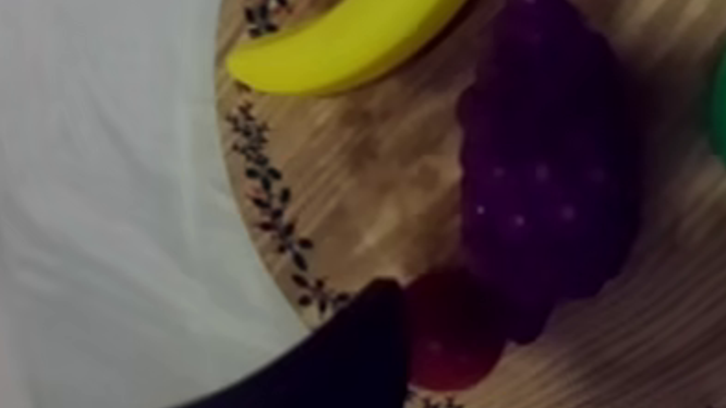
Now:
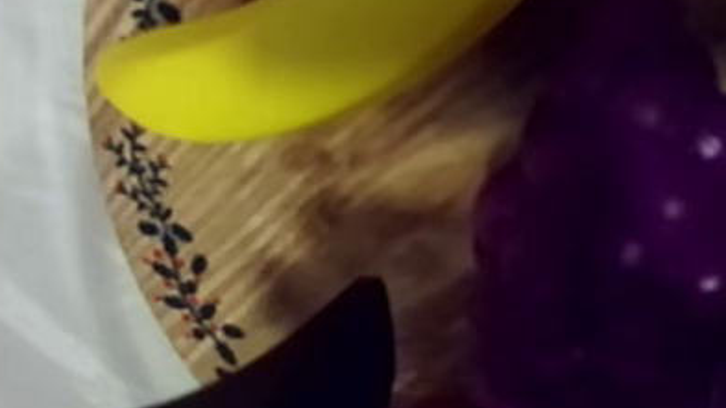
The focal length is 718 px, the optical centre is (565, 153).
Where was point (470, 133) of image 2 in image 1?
[450, 89]
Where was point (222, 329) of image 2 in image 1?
[298, 242]
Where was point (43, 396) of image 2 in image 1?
[154, 337]
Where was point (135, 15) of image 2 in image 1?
[250, 32]
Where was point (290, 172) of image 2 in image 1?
[346, 127]
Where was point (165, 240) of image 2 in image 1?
[263, 181]
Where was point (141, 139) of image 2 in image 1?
[251, 111]
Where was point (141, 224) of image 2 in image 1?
[247, 170]
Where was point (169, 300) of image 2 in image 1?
[262, 225]
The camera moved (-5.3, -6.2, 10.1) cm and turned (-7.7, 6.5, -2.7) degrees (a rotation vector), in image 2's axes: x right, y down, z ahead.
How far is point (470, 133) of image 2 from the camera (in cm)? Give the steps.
In image 1: (450, 89)
Lens distortion: small
Corrected for the turn = (450, 89) rotated by (7.7, -6.5, 2.7) degrees = (367, -21)
Parallax in y = -21 - 133 = -154 px
Pixels from centre = -21 - 153 = -174 px
Depth = (focal length × move down - pixels from centre × move ahead) / parallax = (718 × (-6.2) - (-174) × 10.1) / (-154) = (-4451.6 - (-1757.4)) / (-154) = -2694.2 / (-154) = 17.5 cm
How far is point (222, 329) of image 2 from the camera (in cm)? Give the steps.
In image 1: (298, 242)
Lens distortion: too large to triangulate
Depth by eye ≈ 20.2 cm
